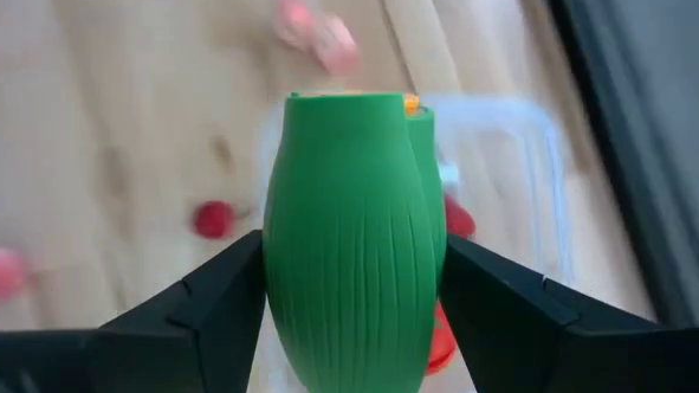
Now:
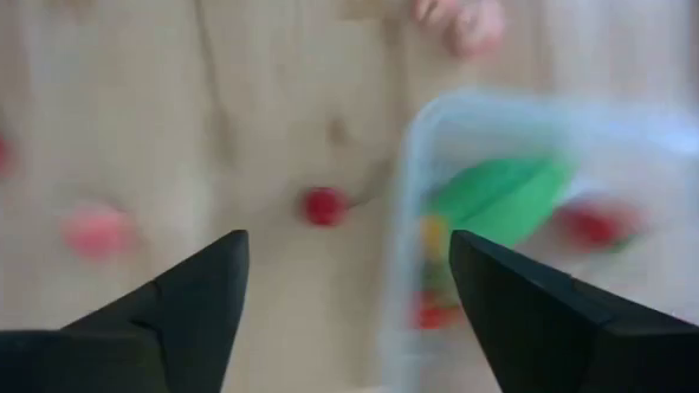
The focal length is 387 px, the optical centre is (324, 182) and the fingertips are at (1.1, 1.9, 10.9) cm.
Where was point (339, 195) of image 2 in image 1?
[229, 207]
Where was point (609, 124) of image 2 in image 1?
[465, 116]
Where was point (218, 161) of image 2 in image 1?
[111, 192]
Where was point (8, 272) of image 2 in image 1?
out of view
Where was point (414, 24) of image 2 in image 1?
[281, 47]
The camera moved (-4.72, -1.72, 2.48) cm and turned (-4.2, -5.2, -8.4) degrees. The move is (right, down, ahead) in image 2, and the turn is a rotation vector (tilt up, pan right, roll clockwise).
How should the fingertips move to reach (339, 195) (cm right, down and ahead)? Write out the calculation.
In image 1: (229, 207)
Lens distortion: small
Without the rotation = (229, 207) rotated by (4.2, 5.2, 8.4) degrees = (265, 167)
Shift in x = 265 - 339 = -74 px
Pixels from centre = 265 - 324 = -59 px
Depth = (focal length * move right - pixels from centre * move ahead) / shift = (387 * (-4.72) - (-59) * 2.48) / (-74) = (-1826.64 - (-146.32)) / (-74) = -1680.32 / (-74) = 22.7 cm
Right of the camera = (x - centre x) * depth / focal length = (339 - 324) * 22.7 / 387 = 0.9 cm
Down from the camera = (y - centre y) * depth / focal length = (195 - 182) * 22.7 / 387 = 0.8 cm
From the fingertips = (right, down, depth) - fingertips = (0.9, 0.8, 22.7) - (1.1, 1.9, 10.9) = (-0.2, -1.1, 11.8) cm
If I closed now, would that point be between the fingertips? no
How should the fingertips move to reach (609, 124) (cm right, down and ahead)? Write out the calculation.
In image 1: (465, 116)
Lens distortion: small
Without the rotation = (465, 116) rotated by (4.2, 5.2, 8.4) degrees = (519, 108)
Shift in x = 519 - 609 = -90 px
Pixels from centre = 519 - 324 = 195 px
Depth = (focal length * move right - pixels from centre * move ahead) / shift = (387 * (-4.72) - 195 * 2.48) / (-90) = (-1826.64 - 483.6) / (-90) = -2310.24 / (-90) = 25.7 cm
Right of the camera ≈ 19.2 cm
Down from the camera ≈ -3.9 cm
From the fingertips = (right, down, depth) - fingertips = (19.2, -3.9, 25.7) - (1.1, 1.9, 10.9) = (18.1, -5.8, 14.8) cm
If I closed now, would that point be between the fingertips? no
